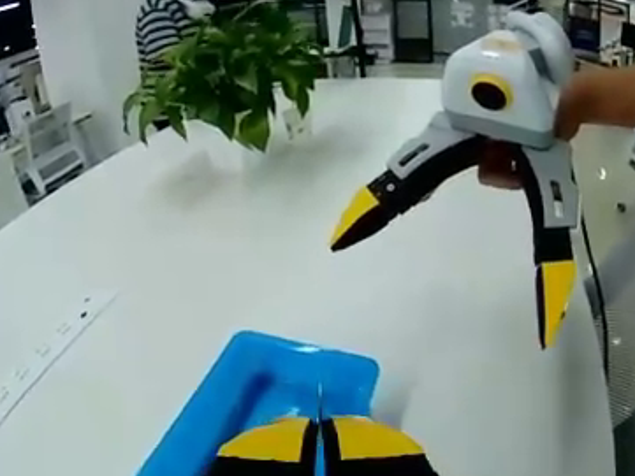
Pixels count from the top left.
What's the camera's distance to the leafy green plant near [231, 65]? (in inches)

Approximately 22.5 inches.

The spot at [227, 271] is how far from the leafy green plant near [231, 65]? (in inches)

I get 13.9 inches.

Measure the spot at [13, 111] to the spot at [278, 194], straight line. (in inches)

I get 130.7 inches.

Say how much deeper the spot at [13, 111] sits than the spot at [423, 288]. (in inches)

The spot at [13, 111] is farther by 76.6 inches.

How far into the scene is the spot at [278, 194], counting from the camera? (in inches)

I'd estimate 25.3 inches.

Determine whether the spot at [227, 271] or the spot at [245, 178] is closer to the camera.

Should be the spot at [227, 271].

